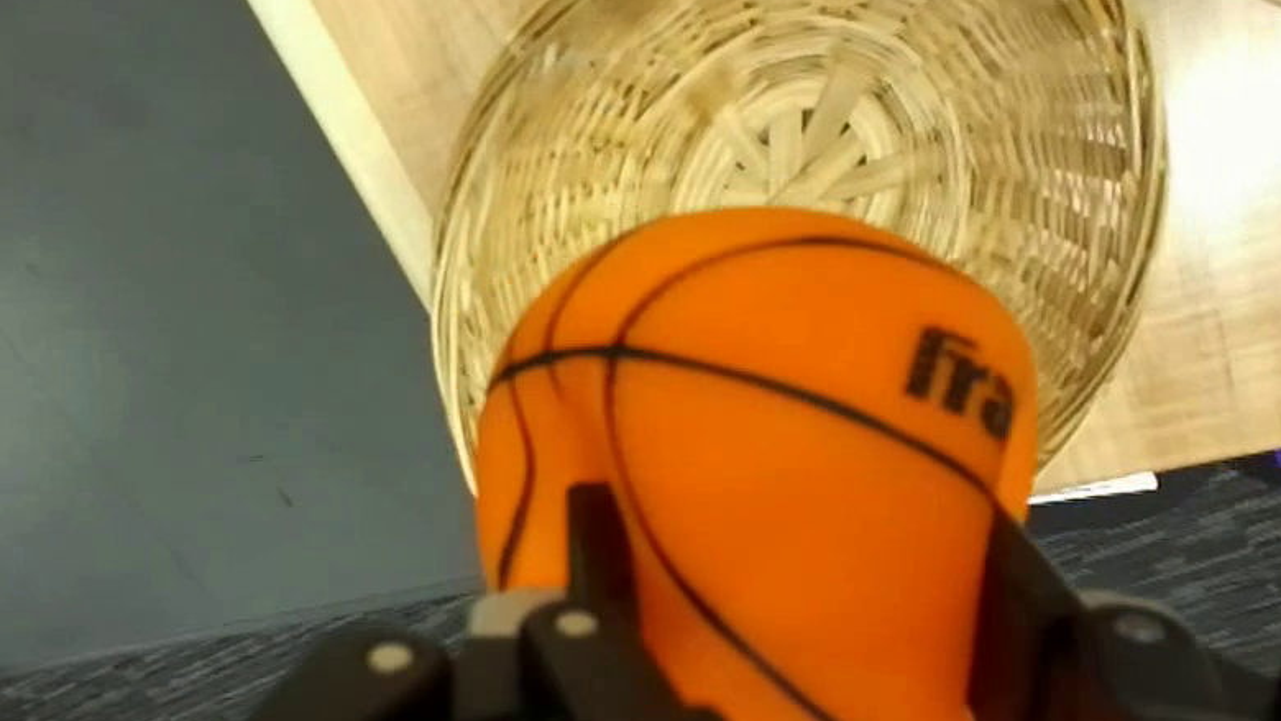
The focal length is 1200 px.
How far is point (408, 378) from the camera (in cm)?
174.5
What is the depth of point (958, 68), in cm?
30.9
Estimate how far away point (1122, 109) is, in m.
0.262
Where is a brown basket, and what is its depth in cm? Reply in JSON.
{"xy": [846, 45], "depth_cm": 31.5}
